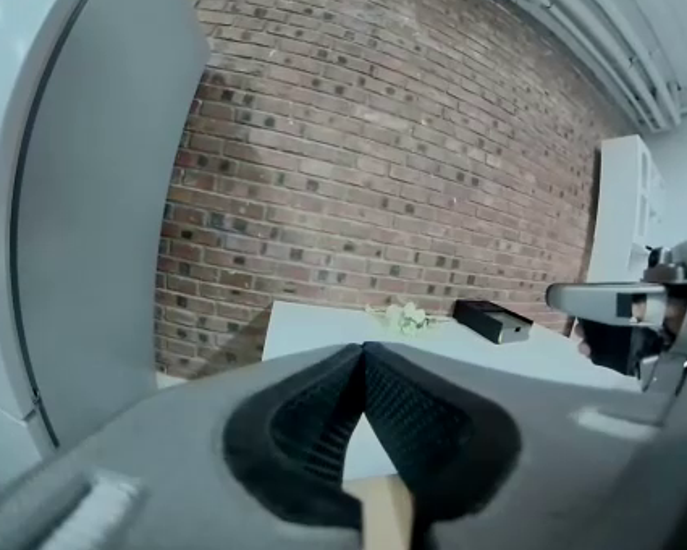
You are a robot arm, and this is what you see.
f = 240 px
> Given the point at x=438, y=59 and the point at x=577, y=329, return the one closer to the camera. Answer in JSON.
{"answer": "point at x=577, y=329"}
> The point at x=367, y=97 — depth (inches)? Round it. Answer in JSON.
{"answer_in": 28}
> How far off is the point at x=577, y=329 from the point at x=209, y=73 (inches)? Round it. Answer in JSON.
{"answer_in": 42}
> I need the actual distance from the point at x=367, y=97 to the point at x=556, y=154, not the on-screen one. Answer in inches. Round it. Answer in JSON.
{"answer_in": 44}
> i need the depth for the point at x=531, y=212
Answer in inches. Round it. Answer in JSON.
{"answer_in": 39}
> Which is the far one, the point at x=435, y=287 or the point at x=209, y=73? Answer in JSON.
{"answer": "point at x=435, y=287"}
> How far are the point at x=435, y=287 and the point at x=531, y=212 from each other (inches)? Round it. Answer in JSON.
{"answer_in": 26}
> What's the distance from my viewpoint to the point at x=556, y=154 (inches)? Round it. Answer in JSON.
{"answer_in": 37}
